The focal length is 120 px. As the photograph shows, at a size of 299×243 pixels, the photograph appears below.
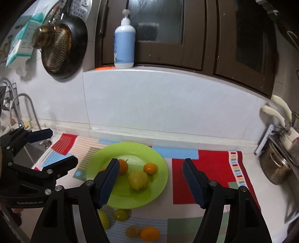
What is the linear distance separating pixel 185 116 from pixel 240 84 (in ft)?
0.848

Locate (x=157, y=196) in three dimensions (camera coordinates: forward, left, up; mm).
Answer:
(240, -16, -162)

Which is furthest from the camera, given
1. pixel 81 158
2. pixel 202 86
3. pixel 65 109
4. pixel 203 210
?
pixel 65 109

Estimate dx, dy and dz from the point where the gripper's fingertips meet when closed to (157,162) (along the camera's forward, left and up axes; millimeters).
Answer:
(184, -18, -59)

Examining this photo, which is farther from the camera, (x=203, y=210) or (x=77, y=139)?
(x=77, y=139)

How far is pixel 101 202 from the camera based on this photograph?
6.1 cm

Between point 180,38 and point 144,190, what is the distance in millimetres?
442

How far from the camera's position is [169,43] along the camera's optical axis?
280 millimetres

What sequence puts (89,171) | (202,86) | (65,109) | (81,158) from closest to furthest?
(89,171)
(202,86)
(81,158)
(65,109)

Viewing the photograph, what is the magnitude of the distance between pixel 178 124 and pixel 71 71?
0.382 m

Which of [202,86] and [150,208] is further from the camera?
[202,86]

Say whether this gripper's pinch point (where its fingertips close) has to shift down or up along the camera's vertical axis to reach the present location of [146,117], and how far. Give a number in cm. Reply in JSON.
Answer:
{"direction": "up", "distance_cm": 7.1}

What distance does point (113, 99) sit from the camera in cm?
32.3

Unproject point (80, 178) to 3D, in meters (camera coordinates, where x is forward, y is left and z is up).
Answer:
(0.251, 0.194, -0.139)

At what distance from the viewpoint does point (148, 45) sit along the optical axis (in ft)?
0.948

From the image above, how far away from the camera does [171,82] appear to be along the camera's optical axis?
0.283 metres

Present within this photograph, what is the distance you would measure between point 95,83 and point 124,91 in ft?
0.321

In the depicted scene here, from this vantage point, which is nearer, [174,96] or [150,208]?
[150,208]

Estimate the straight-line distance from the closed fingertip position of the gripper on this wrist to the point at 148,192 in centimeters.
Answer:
15.4

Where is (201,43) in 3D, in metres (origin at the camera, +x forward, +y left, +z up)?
(0.262, -0.158, 0.270)

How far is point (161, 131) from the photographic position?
36.9 cm

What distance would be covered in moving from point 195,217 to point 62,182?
355mm

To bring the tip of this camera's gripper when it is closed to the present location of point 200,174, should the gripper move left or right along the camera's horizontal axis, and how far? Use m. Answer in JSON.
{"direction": "right", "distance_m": 0.040}

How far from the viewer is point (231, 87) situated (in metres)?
0.266

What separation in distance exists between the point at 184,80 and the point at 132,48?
168mm

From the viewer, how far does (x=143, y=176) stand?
0.779 ft

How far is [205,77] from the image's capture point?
0.283m
